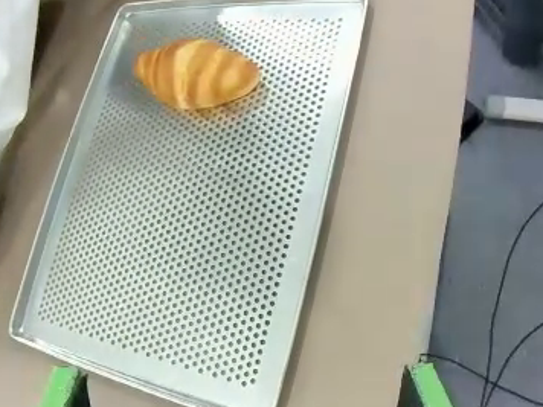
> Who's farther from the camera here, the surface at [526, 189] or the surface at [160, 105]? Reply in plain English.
I'd go with the surface at [526, 189].
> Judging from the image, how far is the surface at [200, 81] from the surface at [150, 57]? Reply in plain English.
My estimate is 7.6 cm.
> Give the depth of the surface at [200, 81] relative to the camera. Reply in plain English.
50.3 cm from the camera.
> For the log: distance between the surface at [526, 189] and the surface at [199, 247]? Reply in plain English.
I get 100.0 cm.
